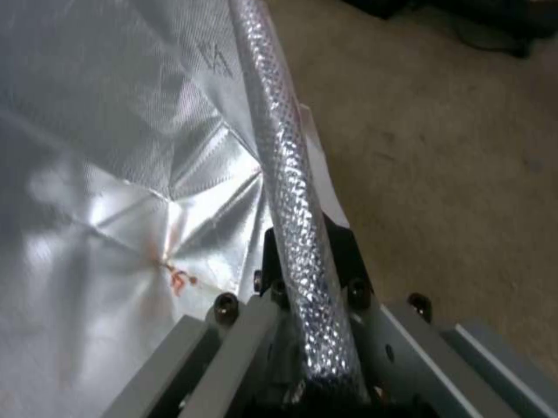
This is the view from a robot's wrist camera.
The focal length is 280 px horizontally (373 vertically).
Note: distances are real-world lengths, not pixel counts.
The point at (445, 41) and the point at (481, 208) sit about 438mm from each other.
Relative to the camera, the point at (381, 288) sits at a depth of 485mm.
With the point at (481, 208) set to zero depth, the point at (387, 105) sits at 168mm.
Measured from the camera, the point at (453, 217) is 530mm away.
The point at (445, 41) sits 774mm from the camera.
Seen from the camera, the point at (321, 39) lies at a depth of 878mm.
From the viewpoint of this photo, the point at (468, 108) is 652mm away.
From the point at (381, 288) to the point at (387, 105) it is 378mm.
